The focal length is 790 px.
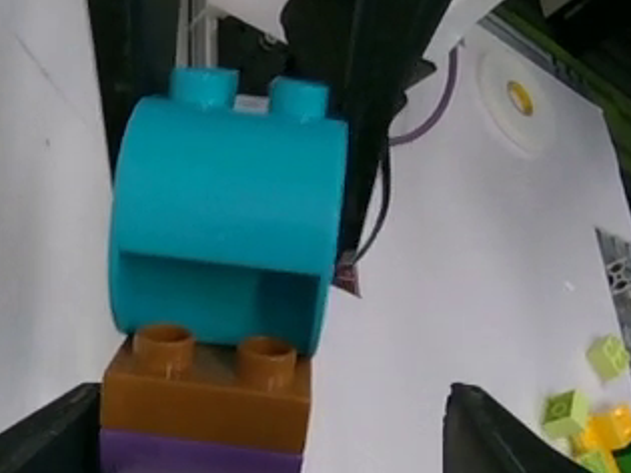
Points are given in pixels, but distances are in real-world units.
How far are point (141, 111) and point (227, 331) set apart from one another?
37 millimetres

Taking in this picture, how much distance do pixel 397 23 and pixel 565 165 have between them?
827mm

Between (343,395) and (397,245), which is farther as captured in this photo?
(397,245)

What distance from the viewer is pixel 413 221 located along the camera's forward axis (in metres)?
0.654

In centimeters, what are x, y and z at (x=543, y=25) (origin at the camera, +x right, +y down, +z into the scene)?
(94.1, -86.5, 338.1)

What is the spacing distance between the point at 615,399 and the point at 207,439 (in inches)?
27.87

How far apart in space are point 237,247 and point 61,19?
0.440 meters

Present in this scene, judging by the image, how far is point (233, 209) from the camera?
0.112m

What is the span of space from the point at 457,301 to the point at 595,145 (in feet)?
1.444

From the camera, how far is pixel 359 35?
4.93 inches

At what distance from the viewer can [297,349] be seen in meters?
0.124

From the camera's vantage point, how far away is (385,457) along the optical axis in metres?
0.509

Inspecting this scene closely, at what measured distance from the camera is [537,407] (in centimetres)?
65.4

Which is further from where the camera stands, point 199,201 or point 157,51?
point 157,51

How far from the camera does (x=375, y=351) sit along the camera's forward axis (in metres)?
0.550

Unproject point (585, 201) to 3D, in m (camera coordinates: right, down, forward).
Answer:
(0.301, -0.038, 0.896)

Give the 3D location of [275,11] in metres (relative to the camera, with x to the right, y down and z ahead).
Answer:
(-0.033, -0.179, 0.652)

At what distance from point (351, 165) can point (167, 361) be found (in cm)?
4.5

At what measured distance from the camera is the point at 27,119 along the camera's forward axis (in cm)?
45.0

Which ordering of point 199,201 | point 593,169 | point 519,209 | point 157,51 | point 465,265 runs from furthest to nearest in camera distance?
point 593,169
point 519,209
point 465,265
point 157,51
point 199,201

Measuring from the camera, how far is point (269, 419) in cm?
11.7

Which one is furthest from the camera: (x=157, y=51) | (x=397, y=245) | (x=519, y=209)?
(x=519, y=209)

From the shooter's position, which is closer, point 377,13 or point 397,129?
point 377,13
